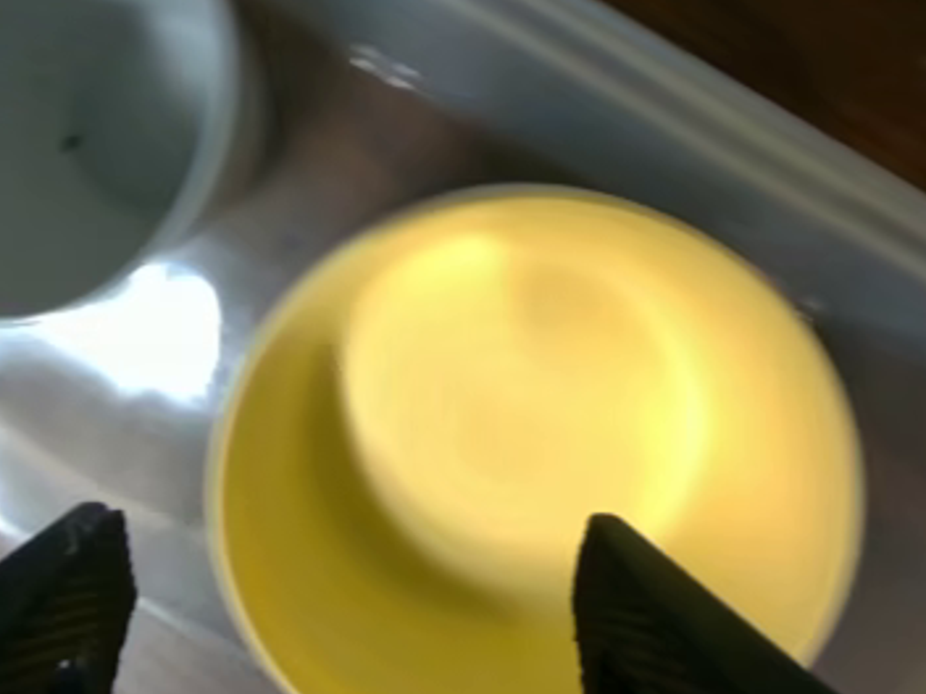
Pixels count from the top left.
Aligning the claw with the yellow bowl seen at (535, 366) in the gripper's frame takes 5 centimetres to the right and 3 centimetres down.
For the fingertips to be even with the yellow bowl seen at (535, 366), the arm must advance 10 centimetres.
